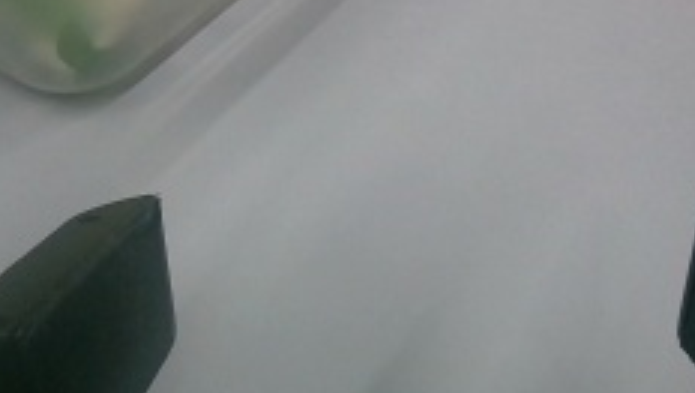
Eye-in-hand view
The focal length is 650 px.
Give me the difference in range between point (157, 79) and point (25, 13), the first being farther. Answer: Looks like 3.6cm.
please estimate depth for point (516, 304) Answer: 14.8cm from the camera.
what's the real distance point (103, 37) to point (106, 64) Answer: Estimated: 0.8cm.
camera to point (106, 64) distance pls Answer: About 19.0cm from the camera.
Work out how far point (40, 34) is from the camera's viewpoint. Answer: The camera is 17.5cm from point (40, 34).
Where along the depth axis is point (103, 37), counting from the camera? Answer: Roughly 18.4cm.
